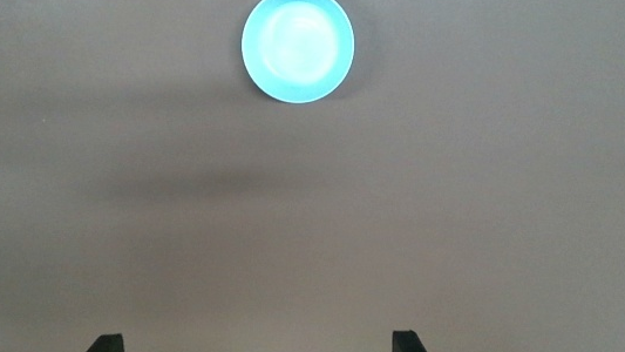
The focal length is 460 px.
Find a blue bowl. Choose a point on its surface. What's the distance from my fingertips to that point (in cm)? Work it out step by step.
Where the fingertips would meet: pixel (259, 339), depth ≈ 16.4 cm
Blue bowl: pixel (298, 36), depth ≈ 50.7 cm
Forward = object depth − fingertip depth = 50.7 − 16.4 = 34.3 cm
Right of the fingertips ≈ 2.1 cm
Down from the fingertips ≈ -21.3 cm
Total distance = √(forward² + right² + down²) = √(34.3² + 2.1² + (-21.3)²) = 40.4 cm
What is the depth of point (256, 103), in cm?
54.1
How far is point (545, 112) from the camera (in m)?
0.523
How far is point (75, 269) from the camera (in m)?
0.631
